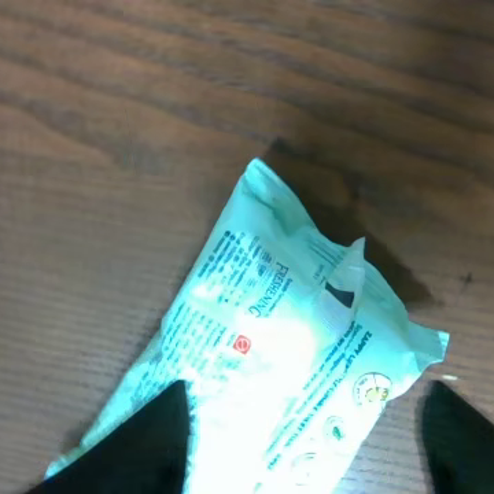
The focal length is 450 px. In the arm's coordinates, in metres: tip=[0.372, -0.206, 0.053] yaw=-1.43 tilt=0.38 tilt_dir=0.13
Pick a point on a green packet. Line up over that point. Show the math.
Green packet: pixel (288, 338)
Spot straight below the gripper: (297, 353)
Gap right in the image: about -0.002 m
Gap up in the image: about 0.004 m
Image right, in the arm's axes = (cos(yaw), sin(yaw)) = (cos(-1.43), sin(-1.43)) = (0.140, -0.990)
Image up, in the arm's axes = (-sin(yaw), cos(yaw)) = (0.990, 0.140)
Move = gap right * image right + gap up * image up = -0.002 * (0.140, -0.990) + 0.004 * (0.990, 0.140) = (0.004, 0.003) m
Goal = tip + move = (0.372, -0.206) + (0.004, 0.003) = (0.376, -0.203) m
Distance to move = sqrt(0.004^2 + 0.003^2) = 0.005 m
Lined up before moving (within 0.02 m)? 0.005 < 0.02, so yes
